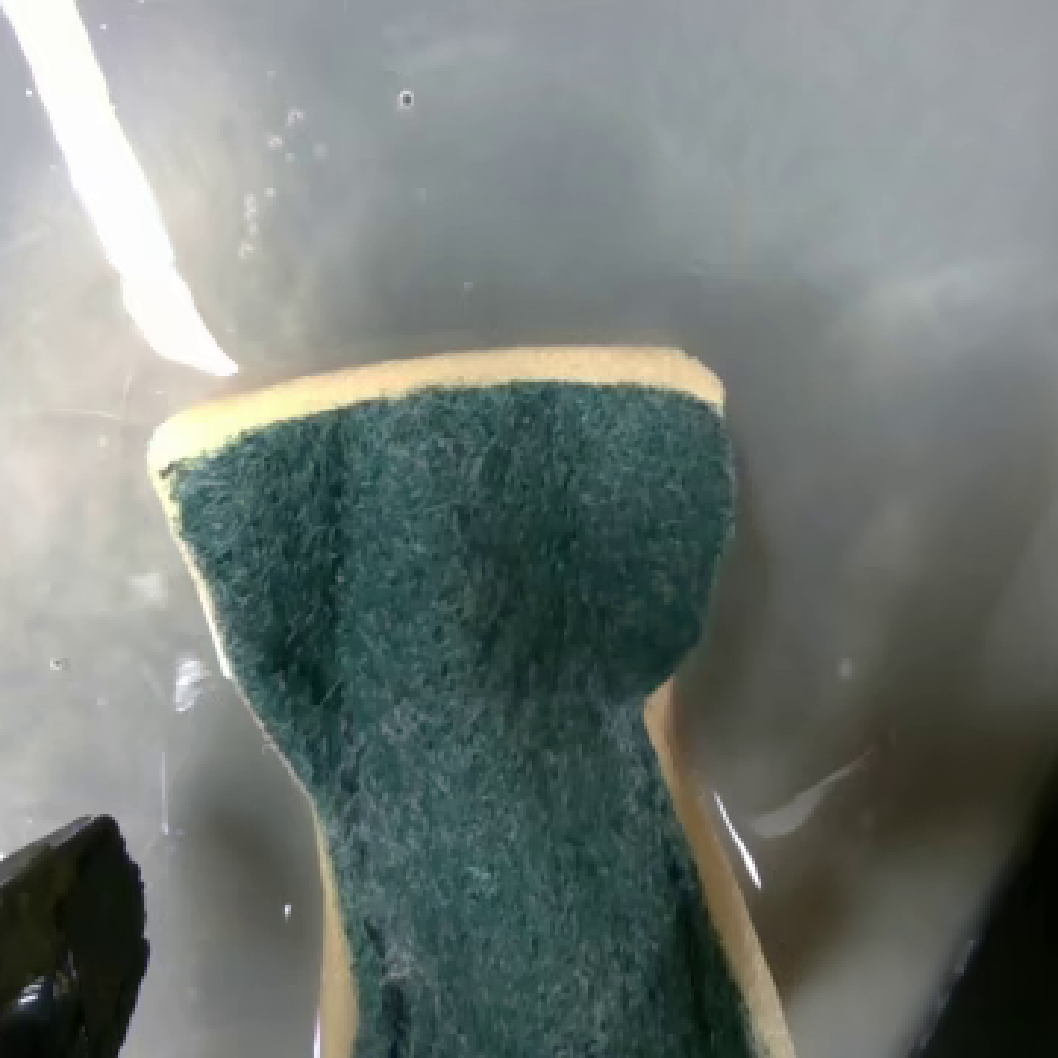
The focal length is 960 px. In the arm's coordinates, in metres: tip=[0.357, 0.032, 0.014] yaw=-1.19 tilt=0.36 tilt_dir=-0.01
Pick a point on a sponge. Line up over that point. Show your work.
Sponge: at (448, 512)
Spot straight below the gripper: (606, 868)
Offset right in the picture ≈ -0.015 m
Offset up in the picture ≈ 0.036 m
Picture right, in the arm's axes = (cos(yaw), sin(yaw)) = (cos(-1.19), sin(-1.19)) = (0.372, -0.928)
Picture up, in the arm's axes = (-sin(yaw), cos(yaw)) = (0.928, 0.372)
Move = offset right × picture right + offset up × picture up = -0.015 × (0.372, -0.928) + 0.036 × (0.928, 0.372) = (0.028, 0.027) m
Target = tip + move = (0.357, 0.032) + (0.028, 0.027) = (0.385, 0.059) m
Distance to move = √(0.028² + 0.027²) = 0.039 m
Lined up to begin with (within 0.02 m)? 0.039 ≥ 0.02, so no
